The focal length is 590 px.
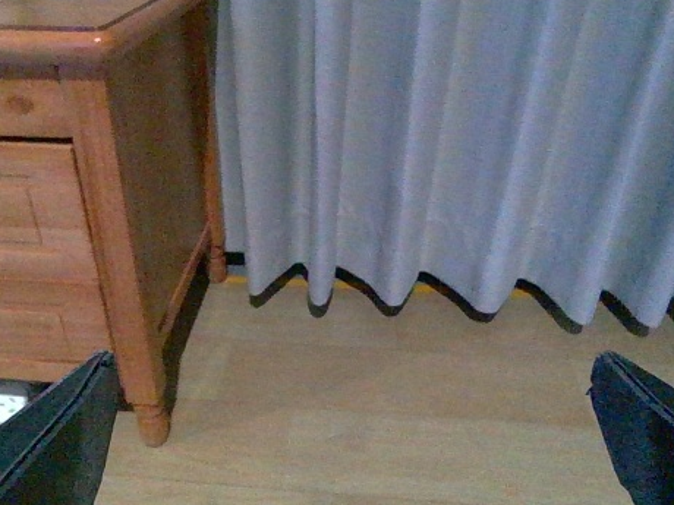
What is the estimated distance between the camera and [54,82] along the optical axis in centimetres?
45.4

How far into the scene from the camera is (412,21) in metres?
0.755

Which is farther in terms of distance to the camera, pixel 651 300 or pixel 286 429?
pixel 651 300

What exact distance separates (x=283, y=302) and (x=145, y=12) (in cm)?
55.6

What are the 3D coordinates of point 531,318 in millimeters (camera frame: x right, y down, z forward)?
(310, 106, 954)

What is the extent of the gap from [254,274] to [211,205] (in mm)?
129

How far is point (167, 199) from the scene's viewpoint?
2.169 feet

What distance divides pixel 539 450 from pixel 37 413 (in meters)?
0.757

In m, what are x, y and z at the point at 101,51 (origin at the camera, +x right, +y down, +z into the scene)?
(-0.179, -0.153, 0.430)

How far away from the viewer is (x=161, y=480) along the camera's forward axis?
0.677 metres

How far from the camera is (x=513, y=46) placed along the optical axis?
744 millimetres

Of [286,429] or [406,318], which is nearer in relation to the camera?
[286,429]

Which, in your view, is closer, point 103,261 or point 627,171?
point 103,261

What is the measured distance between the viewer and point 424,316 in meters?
0.952

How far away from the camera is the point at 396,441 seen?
2.442 ft

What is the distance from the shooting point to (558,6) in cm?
67.6

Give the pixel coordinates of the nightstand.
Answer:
(148, 104)

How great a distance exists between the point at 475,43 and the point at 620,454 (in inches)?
28.11
